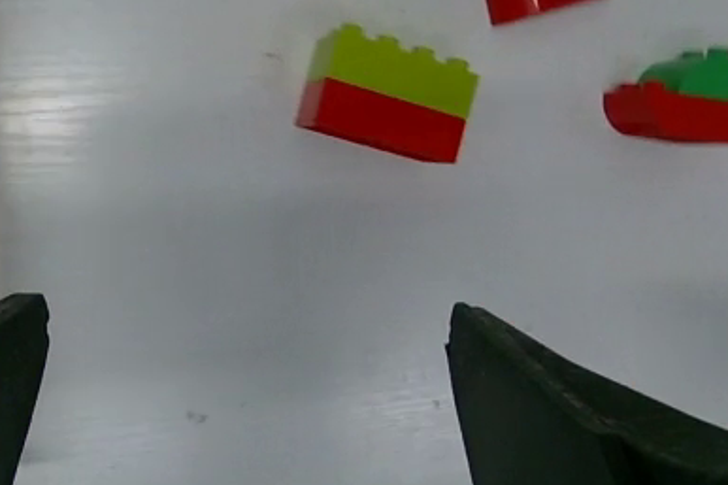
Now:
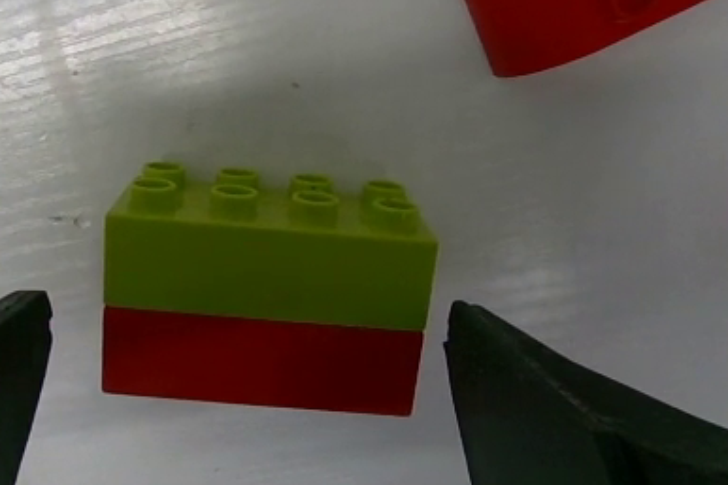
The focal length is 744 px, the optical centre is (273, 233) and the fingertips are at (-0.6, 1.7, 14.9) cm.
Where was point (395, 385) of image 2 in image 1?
[449, 145]
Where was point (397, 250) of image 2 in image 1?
[458, 74]
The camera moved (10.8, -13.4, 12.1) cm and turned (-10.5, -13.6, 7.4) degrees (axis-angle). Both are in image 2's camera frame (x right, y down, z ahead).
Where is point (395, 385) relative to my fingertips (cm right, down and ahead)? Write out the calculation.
Match in image 1: (449, 145)
Lens distortion: small
Corrected for the turn = (449, 145) rotated by (10.5, 13.6, -7.4) degrees = (639, -51)
Shift in y = -51 - 385 = -436 px
Pixels from centre = -51 - 233 = -284 px
Depth = (focal length * move down - pixels from centre * move ahead) / shift = (744 * (-13.4) - (-284) * 12.1) / (-436) = (-9969.6 - (-3436.4)) / (-436) = -6533.2 / (-436) = 15.0 cm
Right of the camera = (x - centre x) * depth / focal length = (395 - 273) * 15.0 / 744 = 2.5 cm
Down from the camera = (y - centre y) * depth / focal length = (385 - 233) * 15.0 / 744 = 3.1 cm
Offset = (right, down, depth) - fingertips = (2.5, 3.1, 15.0) - (-0.6, 1.7, 14.9) = (3.1, 1.4, 0.1) cm
Would the fingertips close on that exact spot? maybe
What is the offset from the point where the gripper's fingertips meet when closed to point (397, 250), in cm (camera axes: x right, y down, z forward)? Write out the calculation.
Match in image 1: (458, 74)
Lens distortion: small
Corrected for the turn = (458, 74) rotated by (10.5, 13.6, -7.4) degrees = (645, -139)
Shift in y = -139 - 250 = -389 px
Pixels from centre = -139 - 233 = -372 px
Depth = (focal length * move down - pixels from centre * move ahead) / shift = (744 * (-13.4) - (-372) * 12.1) / (-389) = (-9969.6 - (-4501.2)) / (-389) = -5468.4 / (-389) = 14.1 cm
Right of the camera = (x - centre x) * depth / focal length = (397 - 273) * 14.1 / 744 = 2.3 cm
Down from the camera = (y - centre y) * depth / focal length = (250 - 233) * 14.1 / 744 = 0.3 cm
Offset = (right, down, depth) - fingertips = (2.3, 0.3, 14.1) - (-0.6, 1.7, 14.9) = (2.9, -1.4, -0.8) cm
Would the fingertips close on that exact spot? maybe
